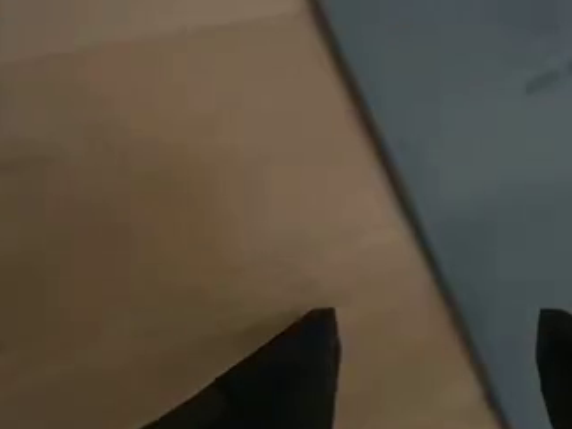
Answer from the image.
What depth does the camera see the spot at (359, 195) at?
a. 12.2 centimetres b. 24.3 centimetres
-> a. 12.2 centimetres
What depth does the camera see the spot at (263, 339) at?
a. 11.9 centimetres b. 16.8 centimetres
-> a. 11.9 centimetres
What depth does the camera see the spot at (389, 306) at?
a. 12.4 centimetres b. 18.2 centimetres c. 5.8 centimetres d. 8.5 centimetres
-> a. 12.4 centimetres
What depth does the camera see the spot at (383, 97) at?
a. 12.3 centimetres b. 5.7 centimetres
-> a. 12.3 centimetres
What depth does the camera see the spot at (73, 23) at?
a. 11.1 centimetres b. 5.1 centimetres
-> a. 11.1 centimetres
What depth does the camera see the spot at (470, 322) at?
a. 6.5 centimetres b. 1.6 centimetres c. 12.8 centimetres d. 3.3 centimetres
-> c. 12.8 centimetres
